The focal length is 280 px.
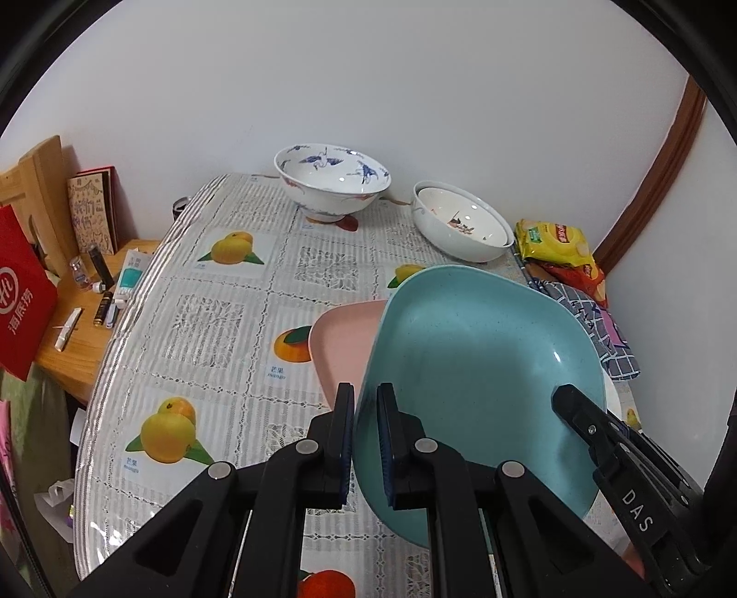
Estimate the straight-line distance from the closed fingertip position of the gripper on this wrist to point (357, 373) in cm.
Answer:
14.8

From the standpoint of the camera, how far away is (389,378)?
0.454ft

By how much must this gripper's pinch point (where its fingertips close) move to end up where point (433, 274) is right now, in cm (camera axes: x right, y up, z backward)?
(3.9, 6.0, -2.4)

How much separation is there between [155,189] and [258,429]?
1.851ft

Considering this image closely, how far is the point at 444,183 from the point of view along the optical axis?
0.486 metres

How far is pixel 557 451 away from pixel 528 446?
0.020 meters

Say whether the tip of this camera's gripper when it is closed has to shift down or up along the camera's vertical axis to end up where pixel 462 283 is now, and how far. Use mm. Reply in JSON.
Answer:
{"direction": "up", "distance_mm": 56}

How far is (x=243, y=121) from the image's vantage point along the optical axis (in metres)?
0.373

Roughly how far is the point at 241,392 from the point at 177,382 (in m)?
0.065

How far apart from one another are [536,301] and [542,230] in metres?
0.459

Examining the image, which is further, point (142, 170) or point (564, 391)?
point (142, 170)

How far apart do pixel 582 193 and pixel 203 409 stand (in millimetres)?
809

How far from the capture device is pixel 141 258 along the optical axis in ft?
1.430

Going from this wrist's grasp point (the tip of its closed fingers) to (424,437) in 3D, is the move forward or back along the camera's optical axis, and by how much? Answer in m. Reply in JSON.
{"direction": "back", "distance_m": 0.046}

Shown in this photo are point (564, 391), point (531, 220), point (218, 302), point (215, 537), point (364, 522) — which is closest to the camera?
point (215, 537)

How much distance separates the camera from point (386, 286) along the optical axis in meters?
0.354

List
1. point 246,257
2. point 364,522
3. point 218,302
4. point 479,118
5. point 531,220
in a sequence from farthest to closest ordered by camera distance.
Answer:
1. point 531,220
2. point 479,118
3. point 246,257
4. point 218,302
5. point 364,522

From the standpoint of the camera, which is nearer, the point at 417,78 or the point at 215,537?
the point at 215,537

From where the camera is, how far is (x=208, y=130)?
37.2 cm

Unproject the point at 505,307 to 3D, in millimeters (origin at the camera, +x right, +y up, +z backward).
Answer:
(90, 8, -163)

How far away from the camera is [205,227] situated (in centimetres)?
34.3

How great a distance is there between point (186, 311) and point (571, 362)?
1.133ft

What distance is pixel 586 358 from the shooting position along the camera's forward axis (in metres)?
0.135

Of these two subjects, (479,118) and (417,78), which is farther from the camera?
(479,118)

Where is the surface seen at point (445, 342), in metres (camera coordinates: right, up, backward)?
(0.046, -0.013, -0.157)

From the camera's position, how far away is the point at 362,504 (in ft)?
0.667

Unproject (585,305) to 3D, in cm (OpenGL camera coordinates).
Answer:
(43.1, 3.0, -42.8)
